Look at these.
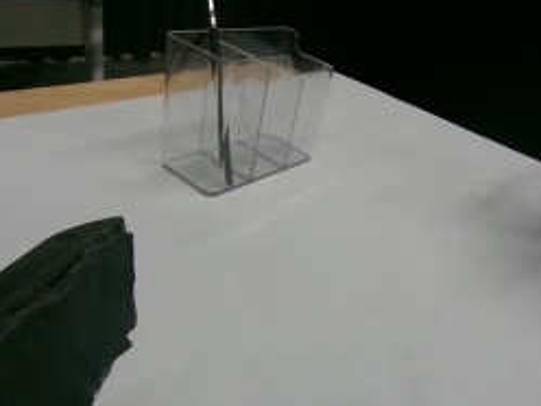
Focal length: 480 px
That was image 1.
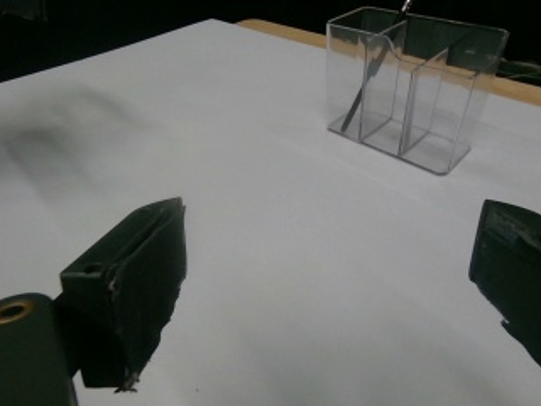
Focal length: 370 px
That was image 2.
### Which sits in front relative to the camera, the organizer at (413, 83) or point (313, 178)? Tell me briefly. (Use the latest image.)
Pretty sure it's the organizer at (413, 83).

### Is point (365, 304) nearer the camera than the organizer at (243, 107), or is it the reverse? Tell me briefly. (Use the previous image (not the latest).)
Going with point (365, 304).

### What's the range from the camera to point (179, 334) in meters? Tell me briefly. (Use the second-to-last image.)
About 0.242 meters from the camera.

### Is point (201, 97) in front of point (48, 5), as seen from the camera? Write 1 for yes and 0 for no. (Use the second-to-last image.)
1

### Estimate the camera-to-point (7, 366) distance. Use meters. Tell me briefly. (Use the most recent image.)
Its depth is about 0.050 meters.

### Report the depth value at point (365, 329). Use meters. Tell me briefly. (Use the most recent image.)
Somewhere near 0.205 meters.

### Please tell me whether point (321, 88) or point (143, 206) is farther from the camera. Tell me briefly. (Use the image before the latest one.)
Point (321, 88).

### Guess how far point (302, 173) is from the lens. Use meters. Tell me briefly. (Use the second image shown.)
Maybe 0.316 meters.

